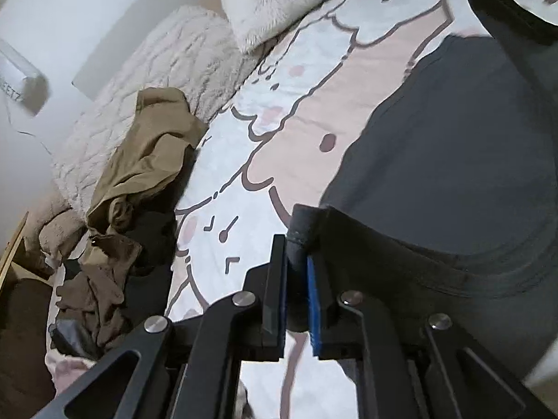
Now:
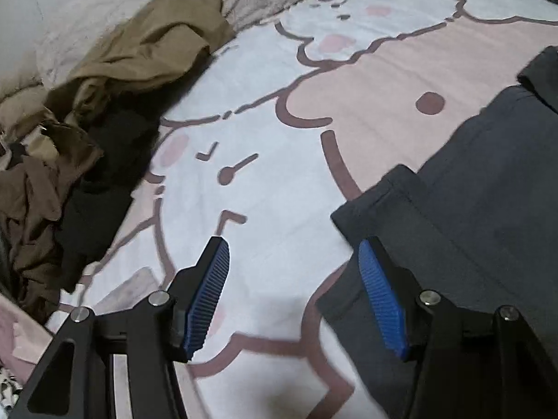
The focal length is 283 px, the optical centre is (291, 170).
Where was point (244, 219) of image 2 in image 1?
[238, 259]
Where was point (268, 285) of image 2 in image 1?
hidden
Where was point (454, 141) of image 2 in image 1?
[341, 164]
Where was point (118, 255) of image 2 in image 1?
[173, 309]
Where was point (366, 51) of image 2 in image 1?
[289, 115]
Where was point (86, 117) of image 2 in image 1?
[121, 226]
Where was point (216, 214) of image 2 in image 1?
[223, 261]
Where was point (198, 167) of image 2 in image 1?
[206, 236]
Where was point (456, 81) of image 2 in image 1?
[345, 115]
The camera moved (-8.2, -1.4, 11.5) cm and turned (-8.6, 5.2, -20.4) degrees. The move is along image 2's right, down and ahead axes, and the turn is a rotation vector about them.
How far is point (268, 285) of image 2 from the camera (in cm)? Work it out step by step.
Match in image 1: hidden, so can't triangulate
Depth ≈ 17.2 cm
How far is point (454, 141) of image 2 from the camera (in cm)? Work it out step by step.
Match in image 1: (341, 164)
Lens distortion: too large to triangulate
Depth ≈ 17.4 cm
